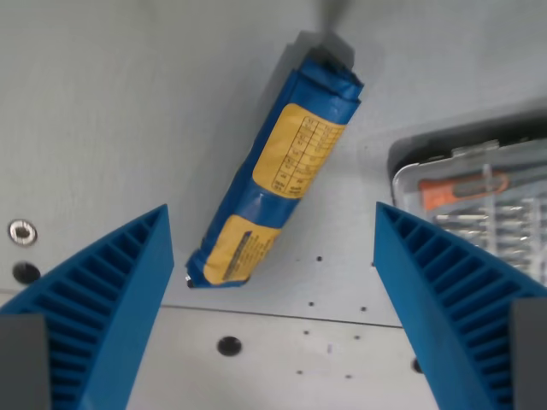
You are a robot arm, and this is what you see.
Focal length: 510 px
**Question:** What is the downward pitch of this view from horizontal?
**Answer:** 64 degrees.

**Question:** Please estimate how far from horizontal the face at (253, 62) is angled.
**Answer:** 0 degrees.

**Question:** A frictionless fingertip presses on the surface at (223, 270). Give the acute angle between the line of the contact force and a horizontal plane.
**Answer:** 85 degrees.

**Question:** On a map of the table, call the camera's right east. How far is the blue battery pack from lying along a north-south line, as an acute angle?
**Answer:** 30 degrees.

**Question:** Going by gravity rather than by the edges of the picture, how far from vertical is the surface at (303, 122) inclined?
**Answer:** 69 degrees.

